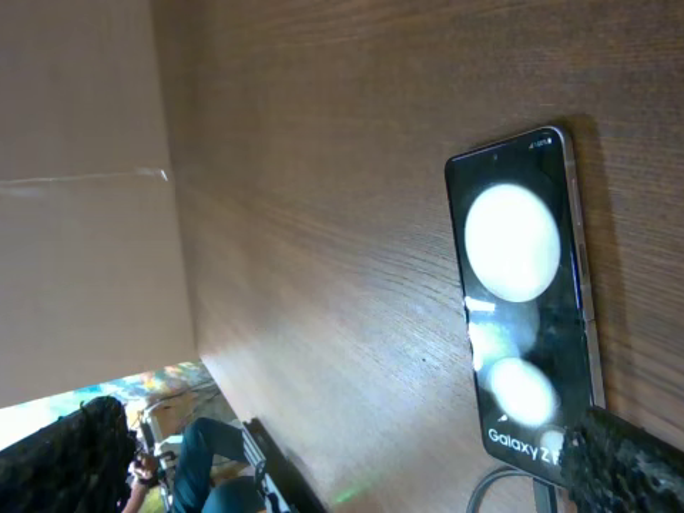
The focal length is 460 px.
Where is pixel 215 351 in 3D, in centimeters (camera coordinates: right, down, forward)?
(-22.2, 16.7, 82.2)

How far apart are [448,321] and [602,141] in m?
0.134

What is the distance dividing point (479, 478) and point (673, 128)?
217 millimetres

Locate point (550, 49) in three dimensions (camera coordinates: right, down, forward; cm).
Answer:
(8.7, -8.6, 18.8)

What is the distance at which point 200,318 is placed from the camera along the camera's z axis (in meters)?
0.880

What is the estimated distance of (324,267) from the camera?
401 millimetres

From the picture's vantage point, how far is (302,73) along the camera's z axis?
37.3 cm

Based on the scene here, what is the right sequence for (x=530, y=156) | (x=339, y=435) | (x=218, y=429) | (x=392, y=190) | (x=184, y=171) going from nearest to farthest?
(x=530, y=156) → (x=392, y=190) → (x=339, y=435) → (x=184, y=171) → (x=218, y=429)

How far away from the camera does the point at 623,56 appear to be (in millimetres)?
165

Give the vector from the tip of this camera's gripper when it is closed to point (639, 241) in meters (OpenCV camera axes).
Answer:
(0.111, -0.040, 0.077)

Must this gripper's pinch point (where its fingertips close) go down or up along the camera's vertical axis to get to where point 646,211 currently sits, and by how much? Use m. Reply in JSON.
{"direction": "up", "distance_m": 0.051}

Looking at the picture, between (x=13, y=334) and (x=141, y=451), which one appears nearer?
(x=13, y=334)

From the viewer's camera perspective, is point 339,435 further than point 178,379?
No

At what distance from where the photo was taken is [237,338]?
686 mm

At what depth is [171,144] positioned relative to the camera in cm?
83.3

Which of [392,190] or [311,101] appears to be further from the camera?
[311,101]

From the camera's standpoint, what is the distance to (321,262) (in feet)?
1.328

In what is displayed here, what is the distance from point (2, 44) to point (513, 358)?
34.08 inches

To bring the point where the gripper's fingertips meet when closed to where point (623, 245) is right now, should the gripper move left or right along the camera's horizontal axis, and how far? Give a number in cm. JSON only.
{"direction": "right", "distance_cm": 10.8}

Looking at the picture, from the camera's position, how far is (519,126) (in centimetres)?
20.8

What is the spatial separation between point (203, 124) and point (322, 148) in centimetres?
34.2

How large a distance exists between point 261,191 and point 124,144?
46.0 cm

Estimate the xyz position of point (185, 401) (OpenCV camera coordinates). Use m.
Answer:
(-0.782, 0.726, 2.336)

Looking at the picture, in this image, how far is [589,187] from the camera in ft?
0.607

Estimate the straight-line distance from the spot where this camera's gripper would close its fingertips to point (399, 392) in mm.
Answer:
252

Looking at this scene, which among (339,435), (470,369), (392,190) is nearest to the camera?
(470,369)

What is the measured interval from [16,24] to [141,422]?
6.569 ft
